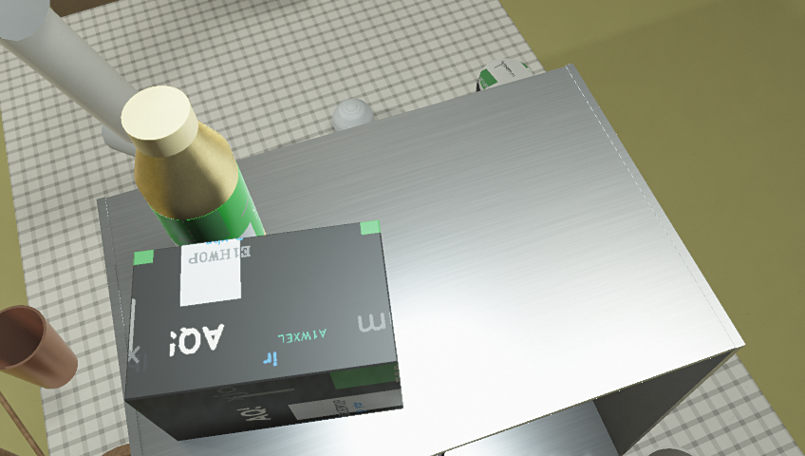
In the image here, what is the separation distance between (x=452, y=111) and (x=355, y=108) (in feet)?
2.093

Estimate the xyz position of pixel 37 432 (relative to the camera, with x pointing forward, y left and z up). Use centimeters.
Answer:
(182.1, 94.5, -53.0)

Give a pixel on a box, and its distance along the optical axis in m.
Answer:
(262, 332), 0.314 m

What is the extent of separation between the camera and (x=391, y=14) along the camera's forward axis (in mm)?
1277

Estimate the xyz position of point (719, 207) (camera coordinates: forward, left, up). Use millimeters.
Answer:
(2085, -939, 61)

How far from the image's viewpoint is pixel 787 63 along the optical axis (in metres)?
2.351

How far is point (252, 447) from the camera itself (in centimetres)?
36.3

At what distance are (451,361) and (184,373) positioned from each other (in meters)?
0.144

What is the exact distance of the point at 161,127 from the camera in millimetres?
304

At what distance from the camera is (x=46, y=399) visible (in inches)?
37.12

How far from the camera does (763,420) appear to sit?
89.7 centimetres

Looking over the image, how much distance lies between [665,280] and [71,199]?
0.970 meters

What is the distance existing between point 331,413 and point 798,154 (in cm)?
222.8

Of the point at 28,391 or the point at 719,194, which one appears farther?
the point at 719,194

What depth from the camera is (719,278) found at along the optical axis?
6.467 feet

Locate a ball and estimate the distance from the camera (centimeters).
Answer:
[351, 114], 108.5 centimeters

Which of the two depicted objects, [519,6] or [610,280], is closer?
[610,280]

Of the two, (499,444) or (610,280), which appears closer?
(610,280)

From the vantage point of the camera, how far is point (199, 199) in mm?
331
